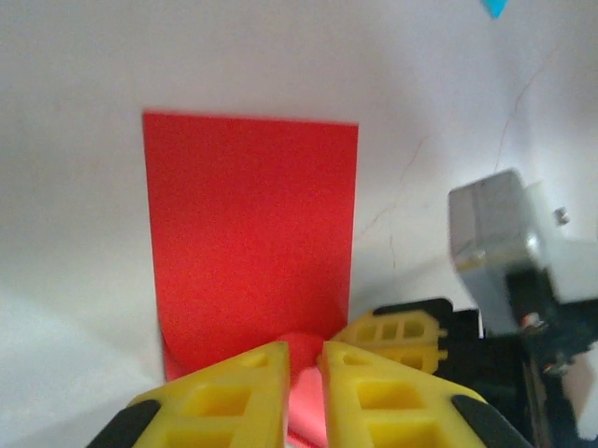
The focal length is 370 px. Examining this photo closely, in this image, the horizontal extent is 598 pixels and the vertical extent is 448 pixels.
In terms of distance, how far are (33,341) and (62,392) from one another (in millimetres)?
21

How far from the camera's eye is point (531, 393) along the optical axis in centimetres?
13.2

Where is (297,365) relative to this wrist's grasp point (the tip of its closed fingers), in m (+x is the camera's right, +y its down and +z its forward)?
(-0.002, 0.034, 0.085)

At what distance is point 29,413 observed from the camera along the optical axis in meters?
0.116

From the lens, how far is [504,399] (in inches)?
5.12

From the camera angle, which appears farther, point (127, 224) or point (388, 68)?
point (388, 68)

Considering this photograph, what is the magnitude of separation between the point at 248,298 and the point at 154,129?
7.9 cm

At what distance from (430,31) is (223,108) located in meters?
0.150

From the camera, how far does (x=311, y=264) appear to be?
0.183 meters

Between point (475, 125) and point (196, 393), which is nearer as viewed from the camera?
point (196, 393)

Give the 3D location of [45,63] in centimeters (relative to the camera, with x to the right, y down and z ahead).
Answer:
(-7.6, -4.8, 10.9)

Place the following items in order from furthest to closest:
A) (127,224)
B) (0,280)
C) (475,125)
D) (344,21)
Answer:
(475,125), (344,21), (127,224), (0,280)

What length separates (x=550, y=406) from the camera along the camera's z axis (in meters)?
0.128

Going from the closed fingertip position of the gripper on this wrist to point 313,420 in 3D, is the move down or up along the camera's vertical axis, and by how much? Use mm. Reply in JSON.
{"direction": "down", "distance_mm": 58}

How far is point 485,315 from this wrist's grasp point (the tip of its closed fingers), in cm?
5.8

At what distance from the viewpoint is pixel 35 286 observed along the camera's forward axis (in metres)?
0.114

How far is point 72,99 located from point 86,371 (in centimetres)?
9.1

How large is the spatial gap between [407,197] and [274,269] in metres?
0.103

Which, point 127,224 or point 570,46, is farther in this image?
point 570,46

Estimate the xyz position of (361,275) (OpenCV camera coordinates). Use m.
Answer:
(0.035, 0.029, 0.206)

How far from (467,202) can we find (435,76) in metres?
0.139

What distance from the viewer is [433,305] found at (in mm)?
173

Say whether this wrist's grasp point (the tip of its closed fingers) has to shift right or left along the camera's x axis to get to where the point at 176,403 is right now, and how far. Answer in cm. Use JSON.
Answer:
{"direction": "left", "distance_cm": 2.3}

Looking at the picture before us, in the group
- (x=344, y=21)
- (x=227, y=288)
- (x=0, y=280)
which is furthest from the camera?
(x=344, y=21)

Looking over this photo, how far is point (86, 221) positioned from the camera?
0.120 meters

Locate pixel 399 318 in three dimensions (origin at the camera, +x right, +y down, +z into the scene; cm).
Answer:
(4.8, 4.6, 17.6)

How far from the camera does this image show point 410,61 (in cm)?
21.2
